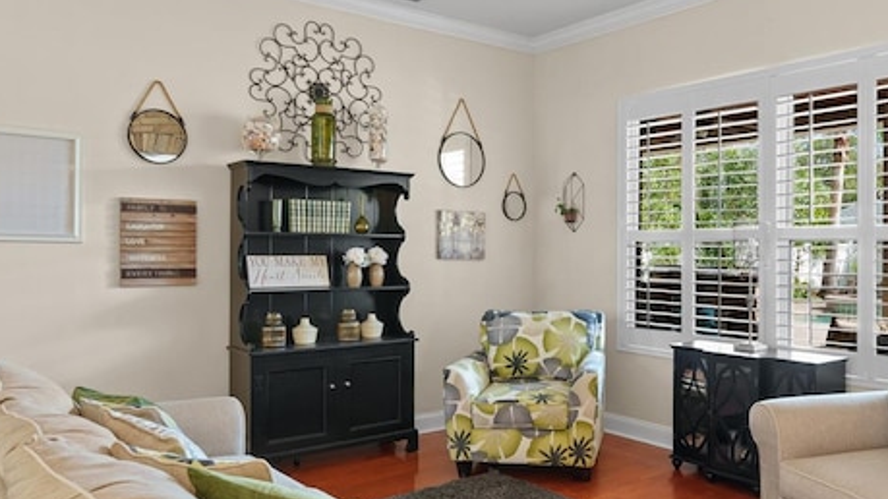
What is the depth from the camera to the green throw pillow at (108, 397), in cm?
242.2
